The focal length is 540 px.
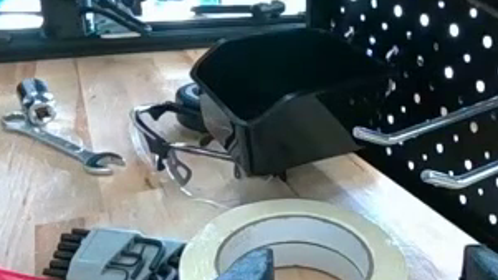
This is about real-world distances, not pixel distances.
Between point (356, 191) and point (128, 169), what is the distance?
0.586 feet

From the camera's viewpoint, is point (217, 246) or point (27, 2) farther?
point (27, 2)

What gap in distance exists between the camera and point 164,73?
639 mm

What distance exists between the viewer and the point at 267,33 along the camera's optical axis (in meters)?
0.390

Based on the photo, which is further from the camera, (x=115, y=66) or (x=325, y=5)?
(x=115, y=66)

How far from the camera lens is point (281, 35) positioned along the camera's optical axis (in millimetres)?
393

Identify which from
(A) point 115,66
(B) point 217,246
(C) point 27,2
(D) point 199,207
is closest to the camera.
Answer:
(B) point 217,246

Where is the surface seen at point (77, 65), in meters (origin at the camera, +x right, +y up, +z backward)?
(-0.195, 0.084, -0.659)

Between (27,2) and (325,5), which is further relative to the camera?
(27,2)

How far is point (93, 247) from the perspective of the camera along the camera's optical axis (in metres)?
0.324

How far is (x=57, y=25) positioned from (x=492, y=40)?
0.529 meters

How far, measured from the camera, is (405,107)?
13.94 inches

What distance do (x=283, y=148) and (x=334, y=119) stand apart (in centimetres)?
3.7

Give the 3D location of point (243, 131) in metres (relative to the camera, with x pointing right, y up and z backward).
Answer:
(-0.002, 0.004, -0.319)

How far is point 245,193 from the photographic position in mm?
402

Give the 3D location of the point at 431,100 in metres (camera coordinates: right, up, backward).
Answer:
(0.117, 0.026, -0.333)

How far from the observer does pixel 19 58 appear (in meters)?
0.669

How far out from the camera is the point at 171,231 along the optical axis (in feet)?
1.181

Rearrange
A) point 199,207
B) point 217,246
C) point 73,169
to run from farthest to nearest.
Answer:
point 73,169, point 199,207, point 217,246

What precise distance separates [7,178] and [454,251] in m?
0.328

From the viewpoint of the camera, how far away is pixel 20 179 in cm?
42.3

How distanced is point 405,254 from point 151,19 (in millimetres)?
521

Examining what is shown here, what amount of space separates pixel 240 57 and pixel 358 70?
0.271 feet
